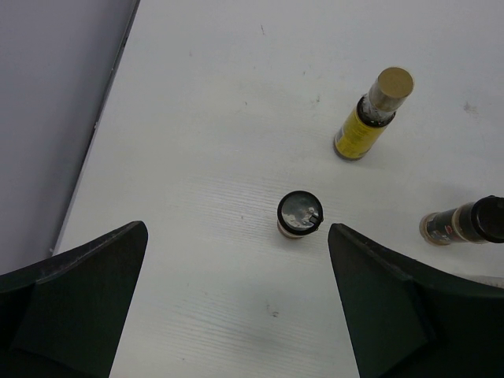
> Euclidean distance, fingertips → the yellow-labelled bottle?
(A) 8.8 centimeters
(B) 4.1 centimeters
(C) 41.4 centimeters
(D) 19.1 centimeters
D
